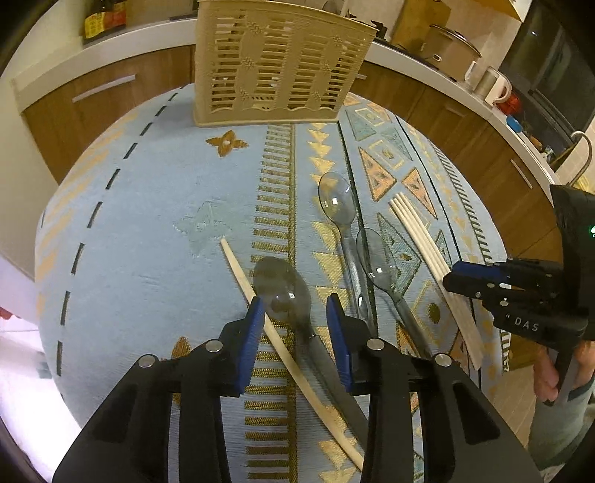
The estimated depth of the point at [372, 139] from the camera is 27.7 cm.
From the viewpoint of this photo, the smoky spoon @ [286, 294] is 15.0 cm away.
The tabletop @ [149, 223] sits 14.8 cm from the camera.
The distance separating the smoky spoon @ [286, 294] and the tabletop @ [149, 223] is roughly 11.7 cm.
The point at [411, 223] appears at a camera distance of 21.0 cm.
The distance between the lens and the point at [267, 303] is 14.3 cm.
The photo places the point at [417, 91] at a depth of 46.9 cm.
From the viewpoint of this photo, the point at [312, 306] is 15.0 cm away.
